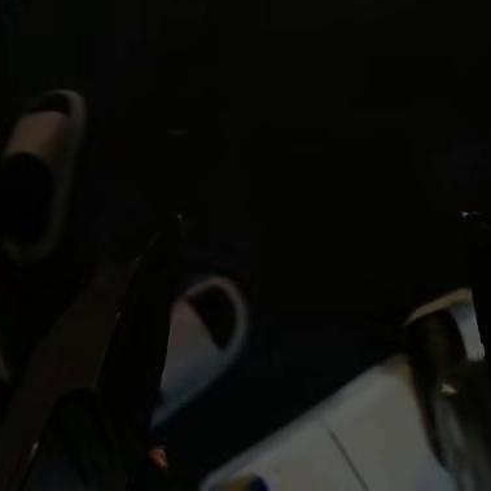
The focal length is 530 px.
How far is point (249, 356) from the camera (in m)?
0.696
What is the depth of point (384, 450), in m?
0.650
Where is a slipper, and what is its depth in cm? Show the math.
Location: (48, 134)
Edge pixels: (19, 261), (55, 90)
Apparent span = √((55 - 19)² + (261 - 90)²) = 175 px
Physical span ≈ 28.3 cm
Distance = focal length · physical span / apparent span = 530 · 28.3 / 175 = 85.7 cm
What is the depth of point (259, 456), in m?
0.666
